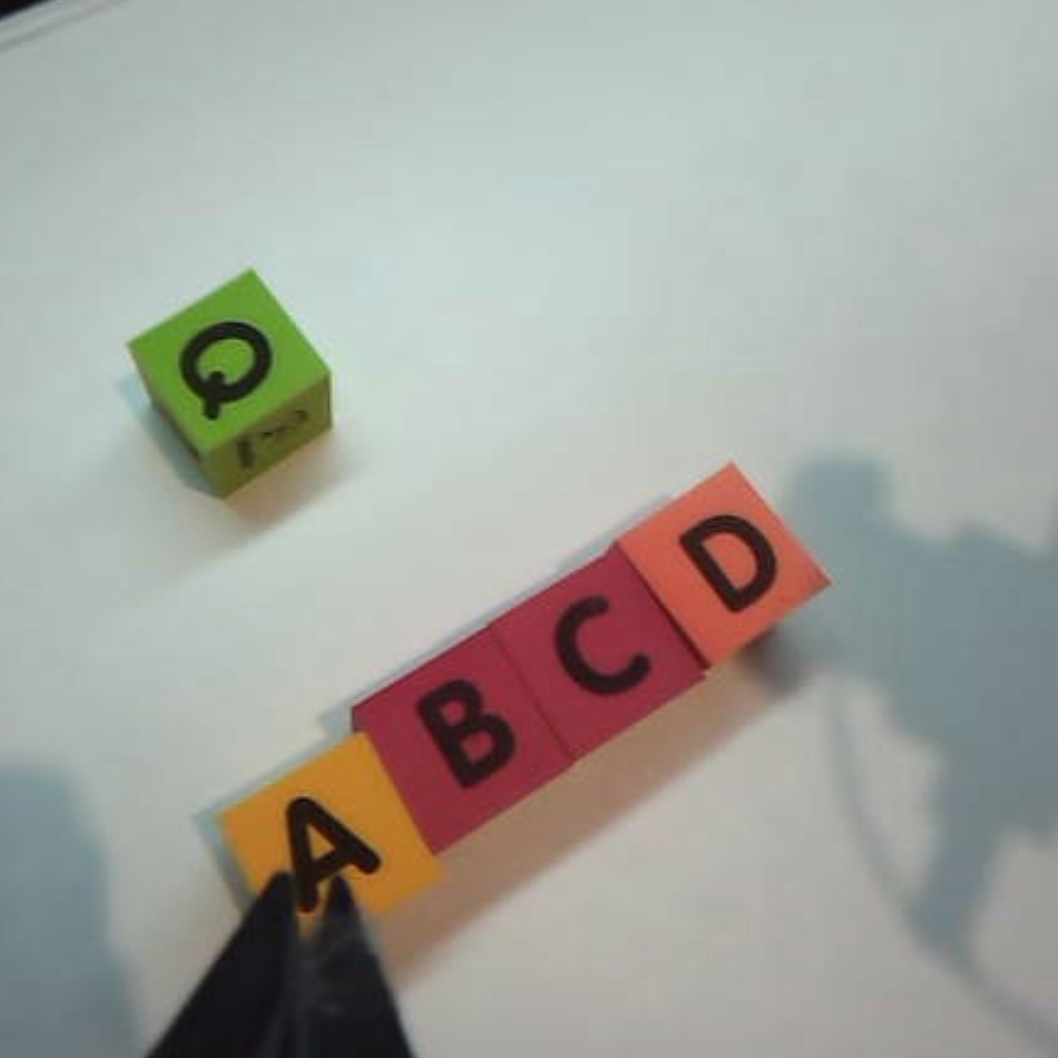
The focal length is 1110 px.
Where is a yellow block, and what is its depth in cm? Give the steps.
Position in the image: (331, 819)
Endpoints: (253, 887), (403, 804)
Size in pixels = √((403 − 253)² + (887 − 804)²) = 171 px
Real size ≈ 4.9 cm
Distance from the camera = focal length × real size ÷ size in pixels = 1110 × 4.9 ÷ 171 = 31.8 cm
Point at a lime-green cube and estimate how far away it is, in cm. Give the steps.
Position in the image: (228, 367)
Endpoints: (189, 308), (285, 452)
Size in pixels = √((285 − 189)² + (452 − 308)²) = 173 px
Real size ≈ 6.2 cm
Distance from the camera = focal length × real size ÷ size in pixels = 1110 × 6.2 ÷ 173 = 39.8 cm
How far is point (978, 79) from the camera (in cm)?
49.4
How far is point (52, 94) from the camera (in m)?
0.473
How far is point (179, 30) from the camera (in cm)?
48.7
